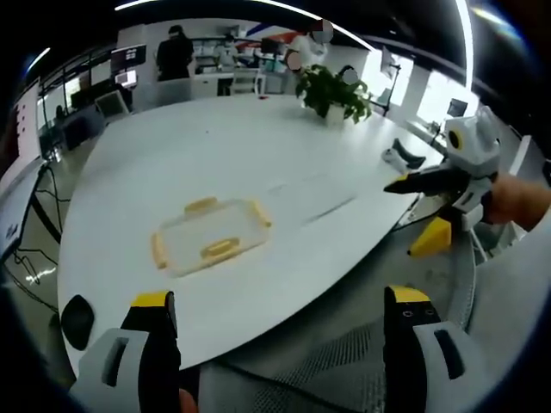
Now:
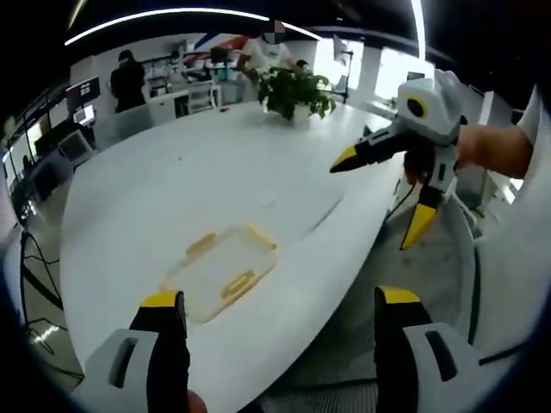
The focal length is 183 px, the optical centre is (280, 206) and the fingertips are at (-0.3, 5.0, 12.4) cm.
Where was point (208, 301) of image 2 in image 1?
[189, 258]
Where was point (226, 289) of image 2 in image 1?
[206, 249]
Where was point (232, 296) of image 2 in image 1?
[212, 258]
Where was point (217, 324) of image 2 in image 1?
[193, 281]
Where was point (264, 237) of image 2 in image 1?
[263, 214]
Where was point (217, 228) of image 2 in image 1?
[220, 196]
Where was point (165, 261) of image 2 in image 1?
[162, 215]
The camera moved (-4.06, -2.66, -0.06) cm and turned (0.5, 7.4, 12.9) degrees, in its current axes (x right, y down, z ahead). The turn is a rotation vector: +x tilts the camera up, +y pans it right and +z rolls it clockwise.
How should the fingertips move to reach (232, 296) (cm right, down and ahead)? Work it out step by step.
In image 1: (212, 258)
Lens distortion: noticeable, but triangulation still works here
With the camera's turn undone = (212, 258) rotated by (-0.5, -7.4, -12.9) degrees = (198, 280)
Parallax in x = 198 - 232 = -34 px
Pixels from centre = 198 - 280 = -82 px
Depth = (focal length * move right - pixels from centre * move ahead) / parallax = (183 * (-4.06) - (-82) * (-0.06)) / (-34) = (-742.98 - 4.92) / (-34) = -747.9 / (-34) = 22.0 cm
Right of the camera ~ -6.5 cm
Down from the camera ~ 12.1 cm
From the fingertips = (right, down, depth) - fingertips = (-6.5, 12.1, 22.0) - (-0.3, 5.0, 12.4) = (-6.2, 7.1, 9.6) cm
Would the fingertips close on that exact spot? no
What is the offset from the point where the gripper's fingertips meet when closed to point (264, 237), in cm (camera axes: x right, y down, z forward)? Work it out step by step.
In image 1: (263, 214)
Lens distortion: small
With the camera's turn undone = (263, 214) rotated by (-0.5, -7.4, -12.9) degrees = (241, 222)
Parallax in x = 241 - 264 = -23 px
Pixels from centre = 241 - 280 = -39 px
Depth = (focal length * move right - pixels from centre * move ahead) / parallax = (183 * (-4.06) - (-39) * (-0.06)) / (-23) = (-742.98 - 2.34) / (-23) = -745.32 / (-23) = 32.4 cm
Right of the camera = (x - centre x) * depth / focal length = (264 - 280) * 32.4 / 183 = -2.8 cm
Down from the camera = (y - centre y) * depth / focal length = (237 - 206) * 32.4 / 183 = 5.5 cm
From the fingertips = (right, down, depth) - fingertips = (-2.8, 5.5, 32.4) - (-0.3, 5.0, 12.4) = (-2.5, 0.5, 20.0) cm
Would the fingertips close on that exact spot? no
